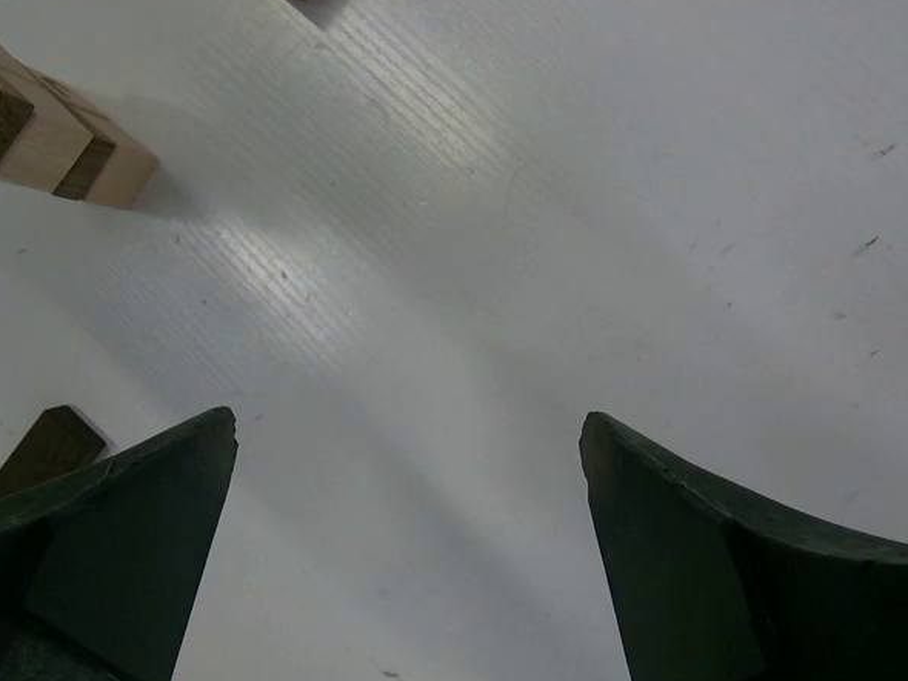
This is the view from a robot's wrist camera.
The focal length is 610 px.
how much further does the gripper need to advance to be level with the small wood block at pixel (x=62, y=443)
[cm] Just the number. 6.6
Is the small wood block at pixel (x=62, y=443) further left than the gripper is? yes
